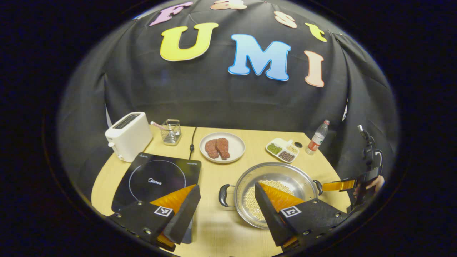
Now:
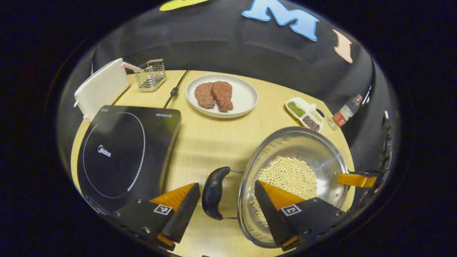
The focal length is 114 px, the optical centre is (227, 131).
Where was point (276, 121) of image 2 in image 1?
[258, 160]
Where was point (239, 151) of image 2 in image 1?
[236, 180]
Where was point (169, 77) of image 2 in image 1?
[183, 134]
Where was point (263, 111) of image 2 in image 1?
[249, 155]
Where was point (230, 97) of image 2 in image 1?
[227, 149]
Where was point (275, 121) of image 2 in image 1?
[258, 160]
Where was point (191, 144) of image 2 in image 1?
[208, 179]
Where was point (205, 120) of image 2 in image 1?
[214, 165]
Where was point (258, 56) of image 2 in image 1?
[244, 112]
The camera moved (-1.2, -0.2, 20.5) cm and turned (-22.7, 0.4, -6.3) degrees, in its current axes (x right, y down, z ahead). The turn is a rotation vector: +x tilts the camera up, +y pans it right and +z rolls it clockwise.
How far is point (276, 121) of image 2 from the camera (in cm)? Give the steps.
Same point in image 1: (258, 160)
Lens distortion: too large to triangulate
Estimated depth ≈ 31.9 cm
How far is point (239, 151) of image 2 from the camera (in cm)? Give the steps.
Same point in image 1: (236, 180)
Lens distortion: too large to triangulate
Estimated depth ≈ 24.1 cm
